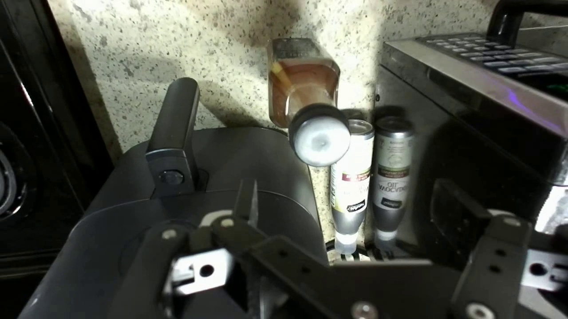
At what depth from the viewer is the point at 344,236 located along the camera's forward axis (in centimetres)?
48.8

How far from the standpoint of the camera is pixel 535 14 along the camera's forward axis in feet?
1.272

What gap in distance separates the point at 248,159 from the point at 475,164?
0.202m

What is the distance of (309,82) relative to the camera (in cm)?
25.6

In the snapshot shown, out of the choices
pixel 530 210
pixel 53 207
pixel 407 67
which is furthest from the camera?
pixel 53 207

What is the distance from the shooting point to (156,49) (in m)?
0.374

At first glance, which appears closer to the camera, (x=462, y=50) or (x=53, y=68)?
(x=462, y=50)

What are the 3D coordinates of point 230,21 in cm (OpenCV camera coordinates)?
(-6.2, -15.7, 36.6)

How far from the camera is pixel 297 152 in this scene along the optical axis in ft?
0.708

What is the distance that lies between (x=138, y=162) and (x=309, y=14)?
10.00 inches

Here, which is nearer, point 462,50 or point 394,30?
point 462,50

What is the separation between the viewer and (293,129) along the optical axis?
210 mm

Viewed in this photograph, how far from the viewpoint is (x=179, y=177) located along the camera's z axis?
278 millimetres

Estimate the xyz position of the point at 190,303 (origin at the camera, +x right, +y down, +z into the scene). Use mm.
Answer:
(-34, 51, 115)

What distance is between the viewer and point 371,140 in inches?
16.06

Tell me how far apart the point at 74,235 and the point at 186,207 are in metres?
0.102

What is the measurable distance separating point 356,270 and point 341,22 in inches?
13.58

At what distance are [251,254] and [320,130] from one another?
126 millimetres

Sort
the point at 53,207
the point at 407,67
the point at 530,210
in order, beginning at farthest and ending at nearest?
the point at 53,207
the point at 407,67
the point at 530,210

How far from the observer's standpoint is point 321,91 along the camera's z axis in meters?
0.248

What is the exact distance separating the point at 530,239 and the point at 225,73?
349 millimetres

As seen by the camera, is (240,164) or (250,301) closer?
(250,301)

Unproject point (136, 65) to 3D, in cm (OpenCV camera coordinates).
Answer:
(-17.5, -11.1, 38.0)
